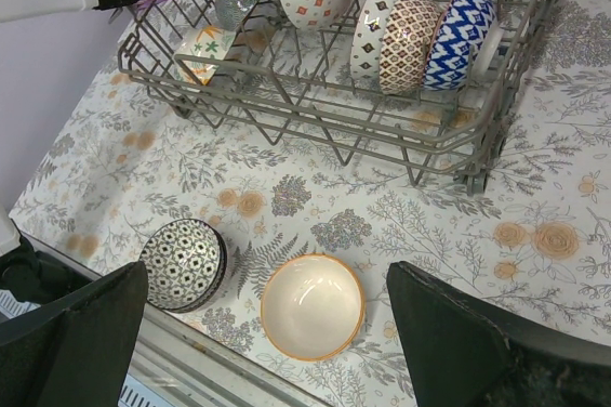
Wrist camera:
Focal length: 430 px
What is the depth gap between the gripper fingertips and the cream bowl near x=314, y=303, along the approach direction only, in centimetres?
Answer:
Approx. 14.3 centimetres.
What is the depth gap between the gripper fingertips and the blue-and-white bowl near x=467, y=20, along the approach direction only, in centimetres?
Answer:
Approx. 32.4 centimetres.
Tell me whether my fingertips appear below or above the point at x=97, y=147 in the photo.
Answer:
The fingertips appear below the point at x=97, y=147 in the photo.
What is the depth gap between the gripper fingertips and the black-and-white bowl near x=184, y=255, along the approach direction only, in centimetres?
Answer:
Approx. 20.9 centimetres.
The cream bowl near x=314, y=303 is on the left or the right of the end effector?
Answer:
From what I can see, right.
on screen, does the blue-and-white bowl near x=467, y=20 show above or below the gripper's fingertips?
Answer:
In the shot, the blue-and-white bowl near x=467, y=20 is above the gripper's fingertips.
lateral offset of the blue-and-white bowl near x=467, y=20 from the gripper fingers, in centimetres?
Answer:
Approximately 19.3 centimetres right.
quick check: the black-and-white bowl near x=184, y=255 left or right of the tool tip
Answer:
My answer: left.
